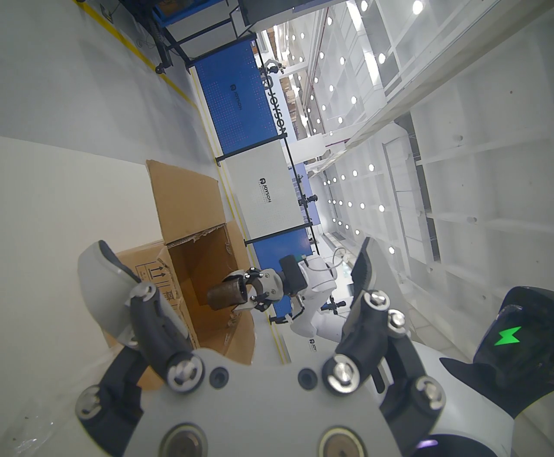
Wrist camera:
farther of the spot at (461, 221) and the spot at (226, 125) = the spot at (461, 221)
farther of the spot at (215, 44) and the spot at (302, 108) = the spot at (302, 108)
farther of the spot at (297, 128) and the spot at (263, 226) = the spot at (297, 128)
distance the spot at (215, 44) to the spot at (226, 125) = 1.13 metres
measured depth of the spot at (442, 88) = 3.62 metres
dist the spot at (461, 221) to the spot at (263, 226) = 4.07 metres
